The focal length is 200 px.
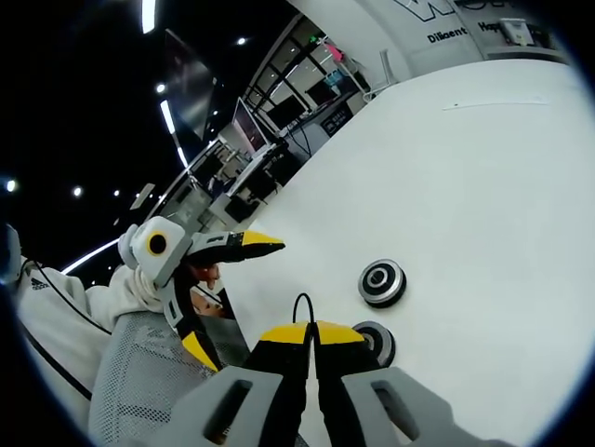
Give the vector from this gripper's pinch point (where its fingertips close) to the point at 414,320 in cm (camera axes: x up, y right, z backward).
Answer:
(-1.1, 8.1, -0.2)

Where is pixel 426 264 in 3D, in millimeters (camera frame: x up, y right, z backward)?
(-31, 109, -154)

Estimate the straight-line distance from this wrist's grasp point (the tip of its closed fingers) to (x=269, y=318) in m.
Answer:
0.144

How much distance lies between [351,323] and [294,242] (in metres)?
0.197

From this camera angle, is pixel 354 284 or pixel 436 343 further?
pixel 354 284

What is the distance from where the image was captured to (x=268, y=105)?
13.379ft

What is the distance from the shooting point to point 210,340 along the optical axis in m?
0.158

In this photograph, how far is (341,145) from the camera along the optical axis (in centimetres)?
54.3

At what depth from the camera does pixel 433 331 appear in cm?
11.0

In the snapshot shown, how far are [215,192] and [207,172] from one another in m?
0.469

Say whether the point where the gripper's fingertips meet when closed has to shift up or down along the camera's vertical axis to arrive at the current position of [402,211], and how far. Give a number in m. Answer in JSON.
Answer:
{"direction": "up", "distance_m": 0.083}

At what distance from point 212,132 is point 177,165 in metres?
1.299

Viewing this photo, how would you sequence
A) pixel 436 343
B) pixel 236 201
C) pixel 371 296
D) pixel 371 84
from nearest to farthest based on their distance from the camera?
pixel 436 343 → pixel 371 296 → pixel 371 84 → pixel 236 201

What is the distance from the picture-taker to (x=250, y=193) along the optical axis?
12.946ft

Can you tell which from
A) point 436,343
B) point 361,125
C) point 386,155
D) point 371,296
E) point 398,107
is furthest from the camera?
point 361,125

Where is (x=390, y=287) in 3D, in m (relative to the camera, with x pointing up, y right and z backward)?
(-0.047, 0.069, -0.145)

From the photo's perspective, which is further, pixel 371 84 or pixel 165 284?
pixel 371 84

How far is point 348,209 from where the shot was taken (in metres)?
0.298

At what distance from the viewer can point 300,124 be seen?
2180mm

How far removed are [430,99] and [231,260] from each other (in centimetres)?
60.8

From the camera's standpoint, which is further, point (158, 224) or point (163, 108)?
point (163, 108)

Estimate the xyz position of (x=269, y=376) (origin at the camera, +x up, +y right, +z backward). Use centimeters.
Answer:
(-4.9, -1.2, -5.1)

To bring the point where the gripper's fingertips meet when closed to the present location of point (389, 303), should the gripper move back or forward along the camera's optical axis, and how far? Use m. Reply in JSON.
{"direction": "forward", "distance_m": 0.021}

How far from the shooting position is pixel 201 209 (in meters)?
4.504

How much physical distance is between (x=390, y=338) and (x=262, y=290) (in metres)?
0.228

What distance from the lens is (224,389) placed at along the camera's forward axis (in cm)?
4.3

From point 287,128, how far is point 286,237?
2.675m
